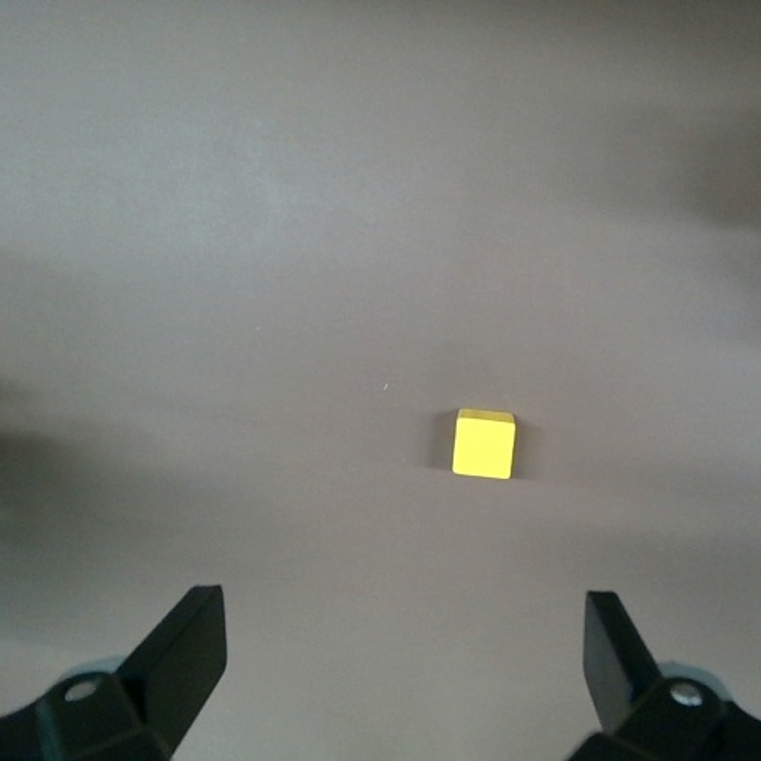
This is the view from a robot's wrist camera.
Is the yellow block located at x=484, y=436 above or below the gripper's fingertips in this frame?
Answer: Above.
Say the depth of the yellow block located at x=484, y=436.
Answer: About 0.520 m.
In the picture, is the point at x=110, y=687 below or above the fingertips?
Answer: Below.
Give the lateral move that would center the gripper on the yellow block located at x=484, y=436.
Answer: Right 0.042 m.
